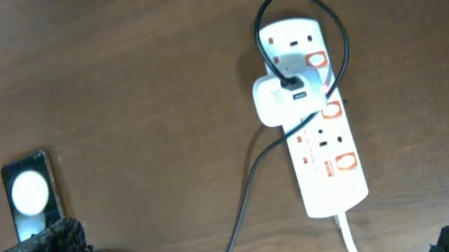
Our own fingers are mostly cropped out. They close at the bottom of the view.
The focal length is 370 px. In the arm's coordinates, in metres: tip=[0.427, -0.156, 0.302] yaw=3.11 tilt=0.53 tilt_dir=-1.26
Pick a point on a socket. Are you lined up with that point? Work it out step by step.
Socket: pixel (323, 147)
Going straight down, the gripper lands at: (318, 161)
Offset right in the image ≈ 0.005 m
Offset up in the image ≈ 0.013 m
Image right, in the arm's axes = (cos(yaw), sin(yaw)) = (cos(3.11), sin(3.11)) = (-1.000, 0.032)
Image up, in the arm's axes = (-sin(yaw), cos(yaw)) = (-0.032, -1.000)
Move = offset right × image right + offset up × image up = 0.005 × (-1.000, 0.032) + 0.013 × (-0.032, -1.000) = (-0.005, -0.013) m
New position = tip + move = (0.427, -0.156) + (-0.005, -0.013) = (0.422, -0.169) m
Distance to move = √((-0.005)² + (-0.013)²) = 0.014 m
Lined up (within 0.02 m)? 0.014 < 0.02, so yes
